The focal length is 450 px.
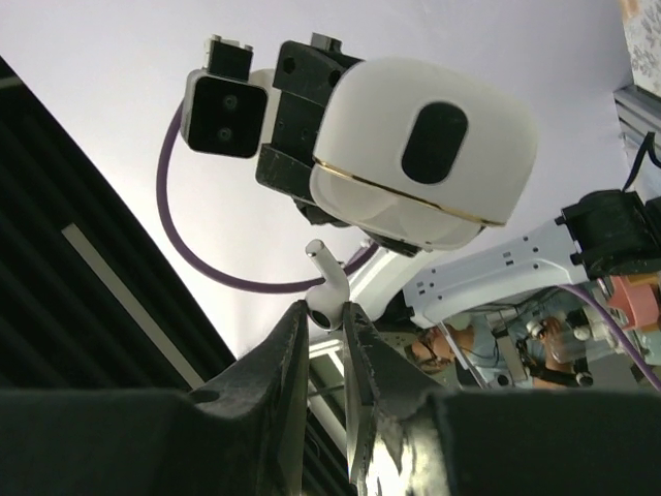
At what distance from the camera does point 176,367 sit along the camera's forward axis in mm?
2384

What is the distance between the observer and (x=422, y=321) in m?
0.55

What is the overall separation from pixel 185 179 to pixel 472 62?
567mm

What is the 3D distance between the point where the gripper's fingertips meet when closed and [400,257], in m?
0.26

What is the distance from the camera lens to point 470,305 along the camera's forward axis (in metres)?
0.53

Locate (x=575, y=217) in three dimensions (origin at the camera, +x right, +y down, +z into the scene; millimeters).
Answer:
(262, -32, 476)

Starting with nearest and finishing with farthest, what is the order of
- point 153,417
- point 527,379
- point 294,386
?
1. point 153,417
2. point 294,386
3. point 527,379

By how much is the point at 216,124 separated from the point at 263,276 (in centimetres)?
75.5

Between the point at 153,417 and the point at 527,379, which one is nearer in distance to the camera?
the point at 153,417

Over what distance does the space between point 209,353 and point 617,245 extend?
240.1 centimetres

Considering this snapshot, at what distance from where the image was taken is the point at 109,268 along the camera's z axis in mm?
2218

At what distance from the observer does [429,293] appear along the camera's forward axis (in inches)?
21.16

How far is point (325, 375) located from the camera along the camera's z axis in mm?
3315

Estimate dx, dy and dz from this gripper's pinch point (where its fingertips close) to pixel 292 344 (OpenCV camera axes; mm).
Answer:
(-7, 2, -49)

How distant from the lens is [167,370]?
2282 millimetres

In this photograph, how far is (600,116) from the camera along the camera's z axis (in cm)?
70.7

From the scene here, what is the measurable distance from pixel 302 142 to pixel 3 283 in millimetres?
1958

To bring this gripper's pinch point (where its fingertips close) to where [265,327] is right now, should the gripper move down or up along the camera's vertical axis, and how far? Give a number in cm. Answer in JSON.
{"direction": "down", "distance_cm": 16.9}

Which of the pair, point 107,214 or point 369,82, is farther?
point 107,214

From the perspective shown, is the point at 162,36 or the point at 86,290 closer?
the point at 162,36

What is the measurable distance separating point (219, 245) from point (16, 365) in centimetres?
128.6

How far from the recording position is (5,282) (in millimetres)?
1712

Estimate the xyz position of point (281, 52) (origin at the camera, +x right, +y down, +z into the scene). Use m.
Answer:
(-0.024, -0.094, 0.214)

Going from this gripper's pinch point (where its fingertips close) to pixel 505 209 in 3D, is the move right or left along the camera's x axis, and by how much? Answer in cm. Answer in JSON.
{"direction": "right", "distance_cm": 4.5}

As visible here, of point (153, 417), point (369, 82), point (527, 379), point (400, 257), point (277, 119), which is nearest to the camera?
point (153, 417)

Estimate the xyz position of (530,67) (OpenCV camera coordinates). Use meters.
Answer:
(0.308, -0.277, 0.688)

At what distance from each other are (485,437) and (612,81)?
81.6 cm
